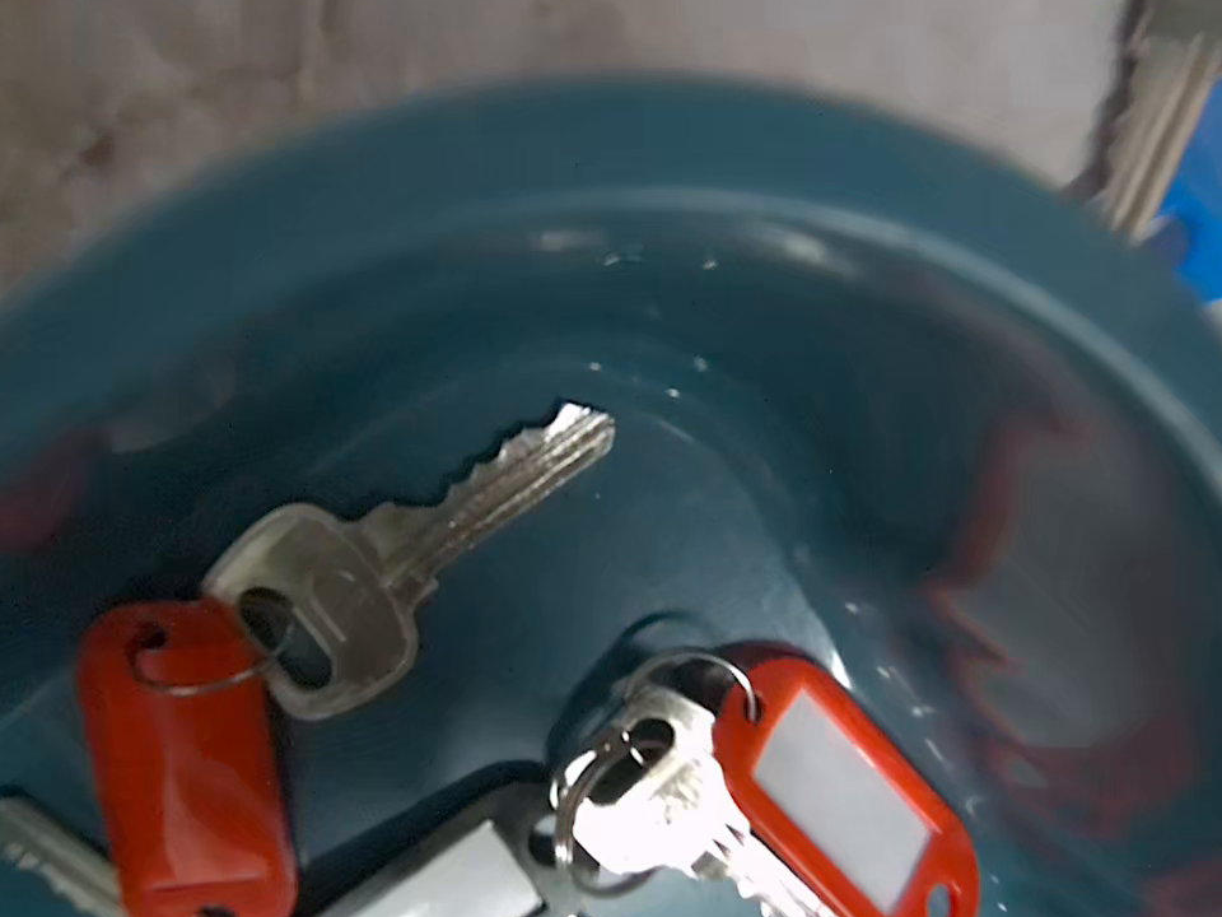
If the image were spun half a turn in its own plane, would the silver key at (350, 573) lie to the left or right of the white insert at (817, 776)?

right

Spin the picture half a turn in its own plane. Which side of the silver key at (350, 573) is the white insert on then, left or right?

left

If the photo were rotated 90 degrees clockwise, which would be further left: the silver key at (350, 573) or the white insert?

the white insert

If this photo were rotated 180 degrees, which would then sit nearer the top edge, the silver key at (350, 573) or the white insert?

the white insert

